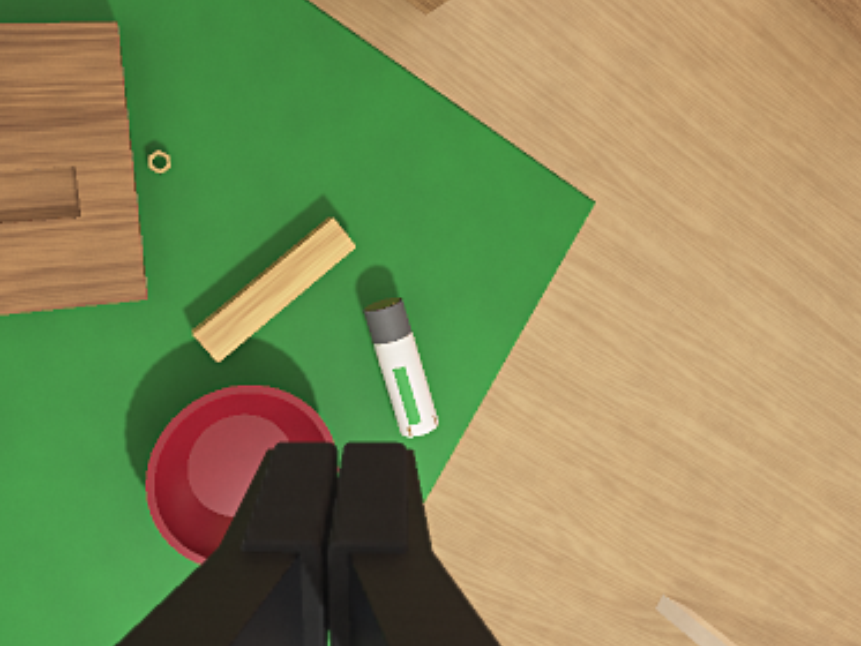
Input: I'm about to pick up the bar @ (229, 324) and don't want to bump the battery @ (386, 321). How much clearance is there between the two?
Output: 3 centimetres
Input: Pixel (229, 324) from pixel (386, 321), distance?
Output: 8 centimetres
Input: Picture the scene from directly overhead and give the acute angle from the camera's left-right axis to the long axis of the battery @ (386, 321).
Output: 74 degrees
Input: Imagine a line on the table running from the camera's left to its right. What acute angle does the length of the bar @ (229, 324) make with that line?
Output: 38 degrees
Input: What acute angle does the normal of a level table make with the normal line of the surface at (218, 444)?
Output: 0 degrees
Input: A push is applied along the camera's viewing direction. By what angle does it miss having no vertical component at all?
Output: 68 degrees
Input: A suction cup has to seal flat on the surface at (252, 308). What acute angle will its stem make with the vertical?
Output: 1 degree
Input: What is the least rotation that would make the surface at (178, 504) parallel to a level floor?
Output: 45 degrees
